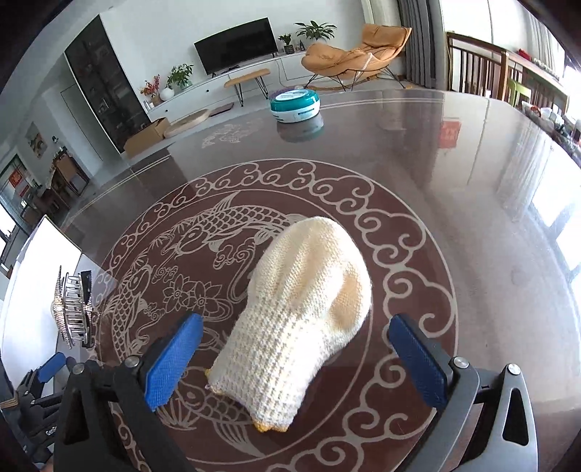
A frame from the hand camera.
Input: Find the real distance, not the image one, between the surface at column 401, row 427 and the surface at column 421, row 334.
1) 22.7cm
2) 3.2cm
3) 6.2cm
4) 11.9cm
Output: 3
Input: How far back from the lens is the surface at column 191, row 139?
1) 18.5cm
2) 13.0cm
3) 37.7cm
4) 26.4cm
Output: 3
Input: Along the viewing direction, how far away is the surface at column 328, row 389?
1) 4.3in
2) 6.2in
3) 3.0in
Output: 1
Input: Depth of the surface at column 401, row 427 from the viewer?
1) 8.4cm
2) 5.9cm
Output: 1
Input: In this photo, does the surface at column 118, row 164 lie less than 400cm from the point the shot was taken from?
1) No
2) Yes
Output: 2
